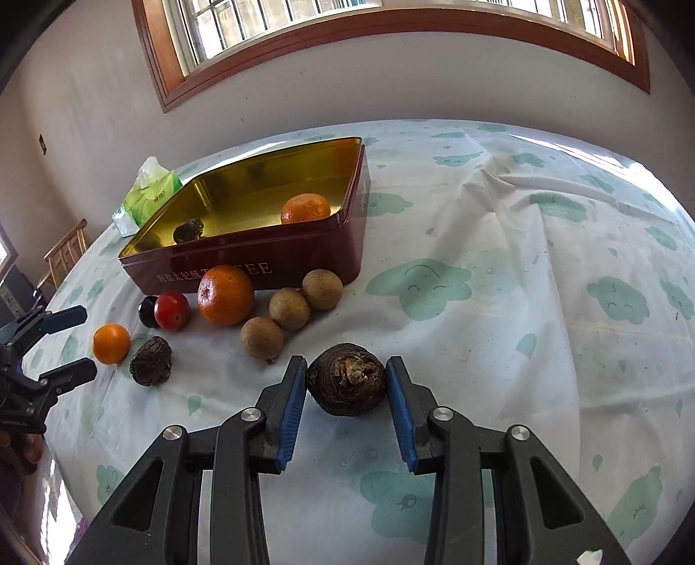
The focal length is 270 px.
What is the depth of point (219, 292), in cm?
15.1
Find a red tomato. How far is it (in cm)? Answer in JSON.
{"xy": [173, 310], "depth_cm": 16.6}
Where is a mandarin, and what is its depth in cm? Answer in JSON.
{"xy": [306, 208], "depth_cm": 20.0}
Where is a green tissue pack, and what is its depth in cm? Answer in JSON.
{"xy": [145, 195], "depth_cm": 34.8}
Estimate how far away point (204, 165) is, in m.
0.54
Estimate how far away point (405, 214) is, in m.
0.22
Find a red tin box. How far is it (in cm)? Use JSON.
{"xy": [243, 260], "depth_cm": 16.9}
